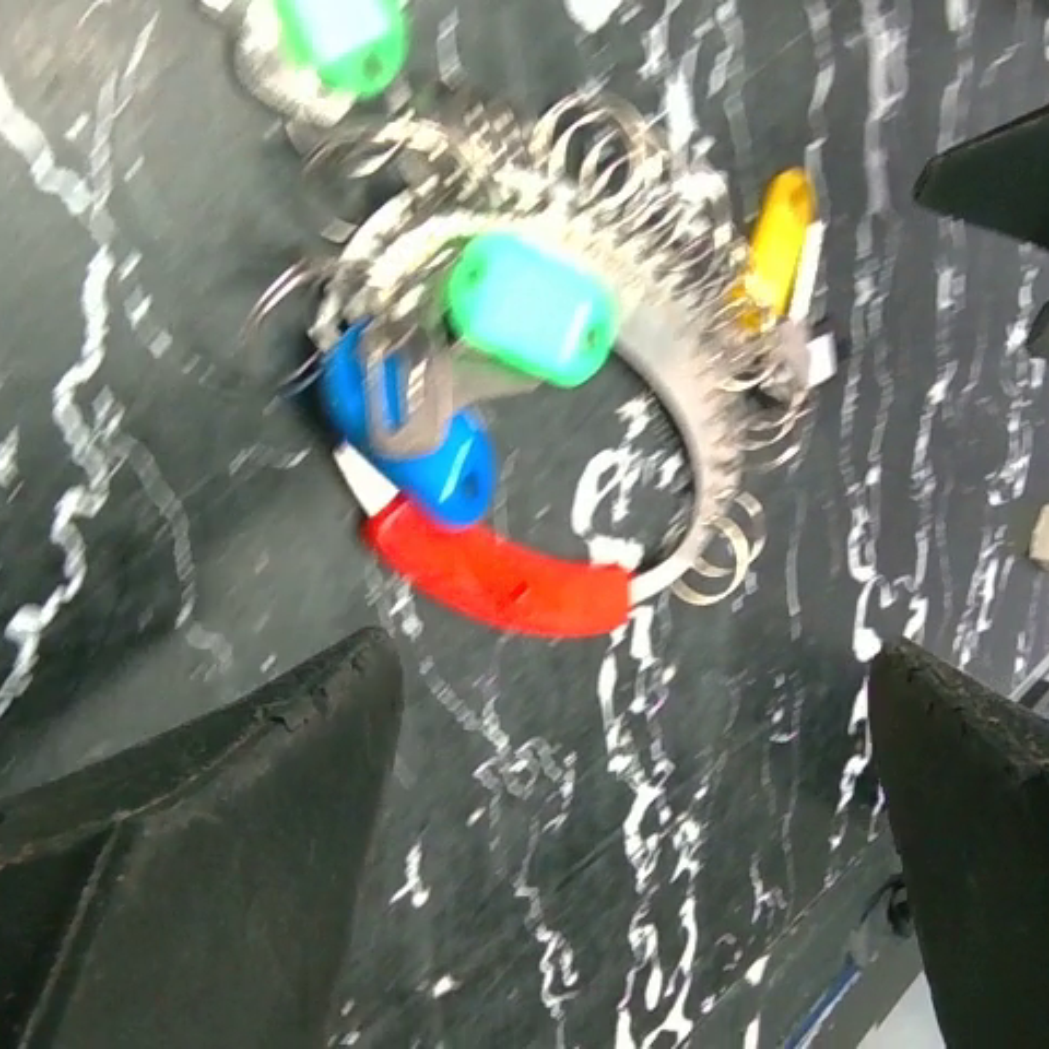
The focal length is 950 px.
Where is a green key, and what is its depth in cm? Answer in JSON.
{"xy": [529, 307], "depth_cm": 18.4}
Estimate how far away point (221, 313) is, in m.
0.150
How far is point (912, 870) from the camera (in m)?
0.124
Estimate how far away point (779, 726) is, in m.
0.330
